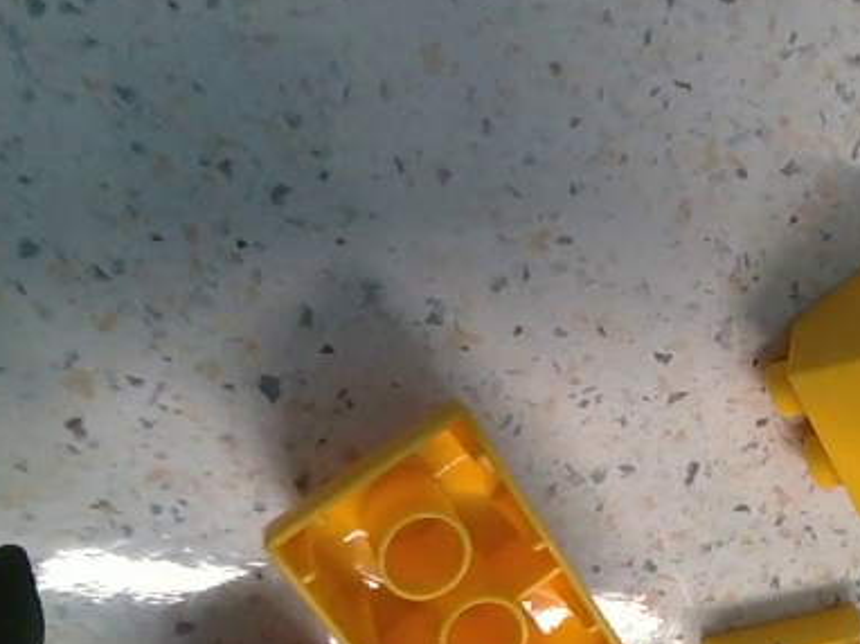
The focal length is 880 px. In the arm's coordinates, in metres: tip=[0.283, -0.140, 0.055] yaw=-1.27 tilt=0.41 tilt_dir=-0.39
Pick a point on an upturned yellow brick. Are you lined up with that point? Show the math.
Upturned yellow brick: at (464, 611)
Going straight down, the gripper lands at: (395, 487)
Gap right in the picture ≈ 0.009 m
Gap up in the picture ≈ -0.018 m
Picture right, in the arm's axes = (cos(yaw), sin(yaw)) = (cos(-1.27), sin(-1.27)) = (0.296, -0.955)
Picture up, in the arm's axes = (-sin(yaw), cos(yaw)) = (0.955, 0.296)
Move = gap right × picture right + gap up × picture up = 0.009 × (0.296, -0.955) + (-0.018) × (0.955, 0.296) = (-0.015, -0.014) m
Goal = tip + move = (0.283, -0.140) + (-0.015, -0.014) = (0.268, -0.154) m
Distance to move = √((-0.015)² + (-0.014)²) = 0.021 m
Lined up (within 0.02 m)? 0.021 ≥ 0.02, so no
